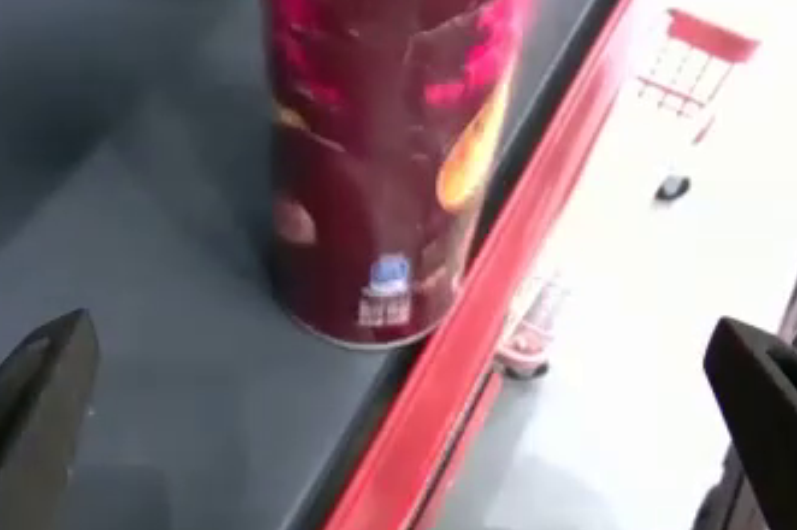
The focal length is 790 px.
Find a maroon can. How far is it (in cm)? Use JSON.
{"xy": [393, 3], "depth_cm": 15.5}
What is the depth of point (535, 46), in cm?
33.2
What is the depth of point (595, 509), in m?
1.217
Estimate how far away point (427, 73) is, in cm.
17.1
